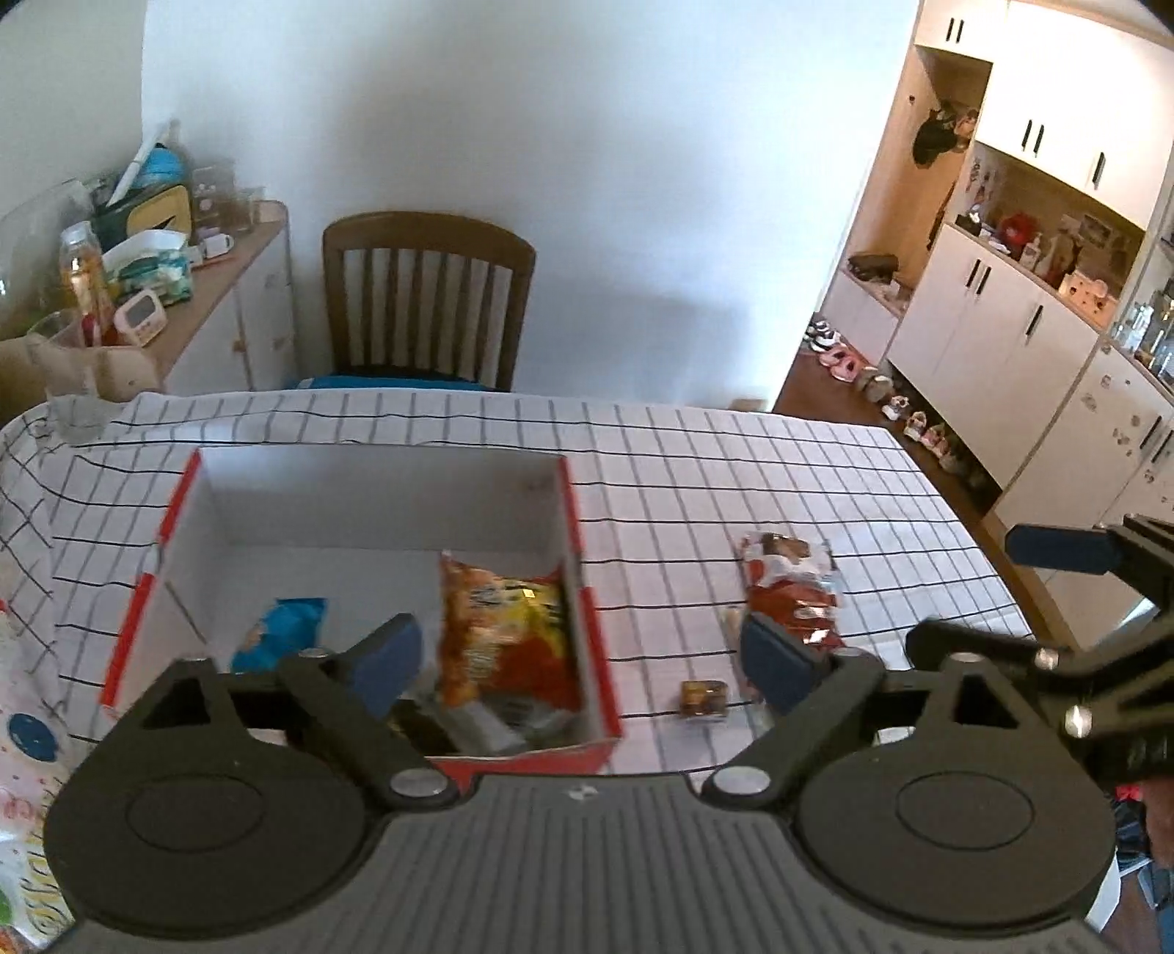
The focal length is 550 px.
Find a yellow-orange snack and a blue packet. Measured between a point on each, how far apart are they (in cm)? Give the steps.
Yellow-orange snack: pixel (503, 641), depth ~ 29.4 cm
Blue packet: pixel (287, 630), depth ~ 30.8 cm
Gap in the image plane ~ 14.6 cm
Depth gap = 30.8 - 29.4 = 1.4 cm
Straight-line distance = sqrt(gap in the image plane**2 + depth gap**2) = sqrt(14.6**2 + 1.4**2) = 14.7 cm
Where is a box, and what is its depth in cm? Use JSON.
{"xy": [352, 525], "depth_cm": 39.7}
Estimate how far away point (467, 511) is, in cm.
40.7
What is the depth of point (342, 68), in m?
0.72
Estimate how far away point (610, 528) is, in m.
0.48
